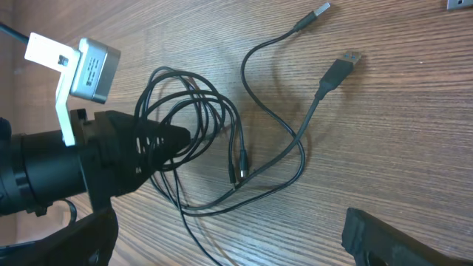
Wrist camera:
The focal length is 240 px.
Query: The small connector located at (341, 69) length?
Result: 0.049 m
